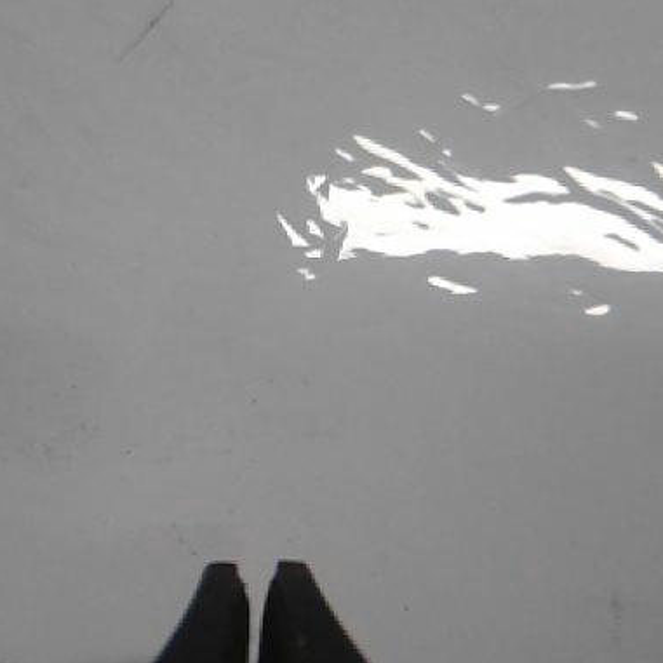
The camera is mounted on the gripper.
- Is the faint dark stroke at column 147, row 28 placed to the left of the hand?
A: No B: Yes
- B: Yes
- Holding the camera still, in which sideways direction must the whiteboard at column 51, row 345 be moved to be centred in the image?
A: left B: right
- B: right
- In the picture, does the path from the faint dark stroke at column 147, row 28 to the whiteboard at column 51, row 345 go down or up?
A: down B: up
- A: down
